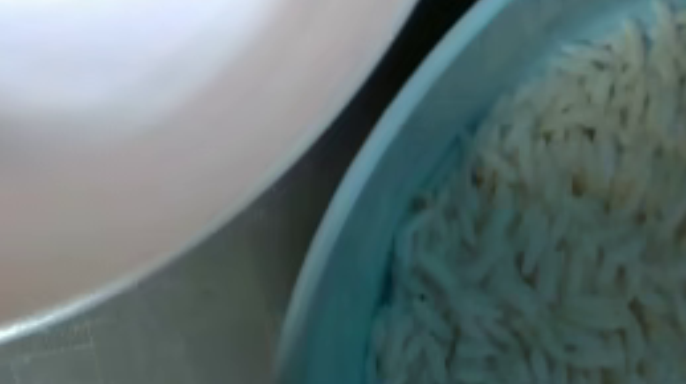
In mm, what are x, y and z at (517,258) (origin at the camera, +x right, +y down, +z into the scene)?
(21, 8, 105)

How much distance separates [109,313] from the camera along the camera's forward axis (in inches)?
4.66

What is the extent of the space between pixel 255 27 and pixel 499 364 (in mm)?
51

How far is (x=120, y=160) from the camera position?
10.6cm

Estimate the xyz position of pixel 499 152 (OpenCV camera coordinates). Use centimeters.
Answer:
(1.8, -0.5, 10.4)

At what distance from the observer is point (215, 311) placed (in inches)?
4.67

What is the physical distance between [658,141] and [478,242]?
0.024m

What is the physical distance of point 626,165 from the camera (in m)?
0.105

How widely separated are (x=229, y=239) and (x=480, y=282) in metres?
0.035

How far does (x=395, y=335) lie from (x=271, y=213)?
2.5cm

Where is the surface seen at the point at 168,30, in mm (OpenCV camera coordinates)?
(-23, -21, 112)

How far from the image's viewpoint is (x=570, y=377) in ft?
0.345

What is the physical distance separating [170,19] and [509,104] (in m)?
0.044

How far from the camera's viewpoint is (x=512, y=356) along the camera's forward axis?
0.344 feet

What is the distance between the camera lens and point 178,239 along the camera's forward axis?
0.070m

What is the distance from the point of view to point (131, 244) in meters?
0.076

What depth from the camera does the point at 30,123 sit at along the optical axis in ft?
0.369

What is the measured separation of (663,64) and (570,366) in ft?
0.123
